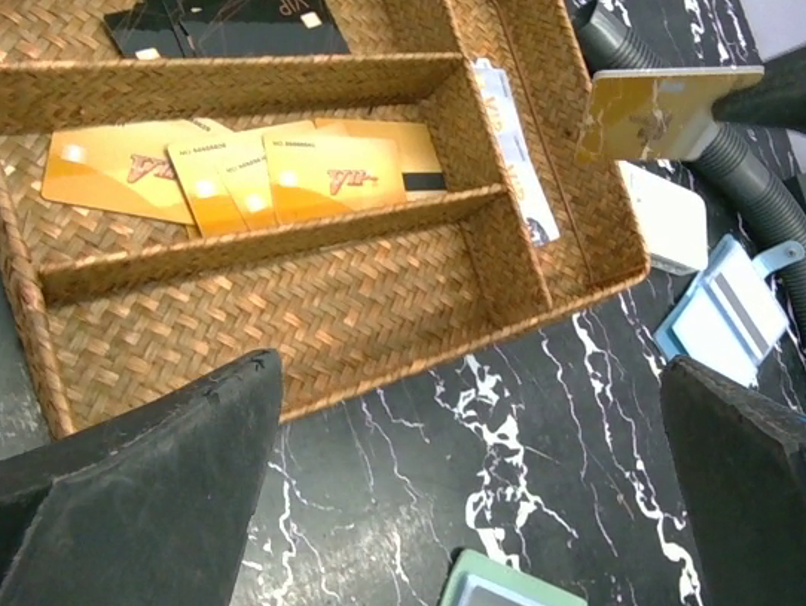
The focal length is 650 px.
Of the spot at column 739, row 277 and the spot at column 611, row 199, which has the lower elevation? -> The spot at column 739, row 277
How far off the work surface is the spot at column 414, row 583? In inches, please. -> 0.0 inches
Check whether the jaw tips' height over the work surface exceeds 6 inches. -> Yes
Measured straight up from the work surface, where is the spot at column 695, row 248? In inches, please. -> 0.8 inches
